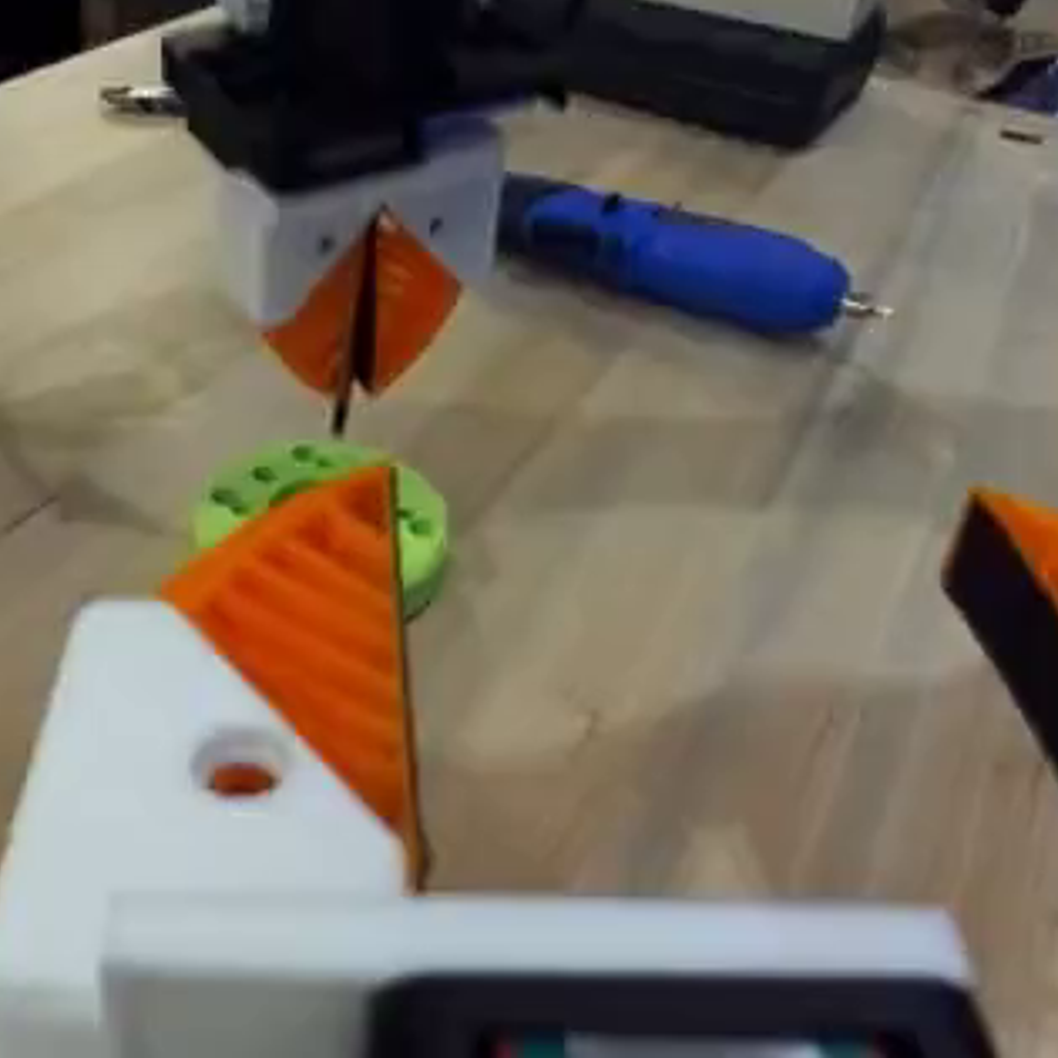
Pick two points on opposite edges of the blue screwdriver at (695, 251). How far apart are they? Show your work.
True size ≈ 4.2 cm
Endpoints: (680, 306), (705, 219)
Size in pixels = √((705 − 680)² + (306 − 219)²) = 91 px
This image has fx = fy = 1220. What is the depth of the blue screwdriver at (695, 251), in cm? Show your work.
Distance = focal length × true size ÷ size in pixels = 1220 × 4.2 ÷ 91 = 56.3 cm
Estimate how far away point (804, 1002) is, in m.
0.111
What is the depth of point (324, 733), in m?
0.146
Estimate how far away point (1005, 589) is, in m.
0.179
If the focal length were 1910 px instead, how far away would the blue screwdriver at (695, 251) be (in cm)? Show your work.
Distance = focal length × true size ÷ size in pixels = 1910 × 4.2 ÷ 91 = 88.2 cm
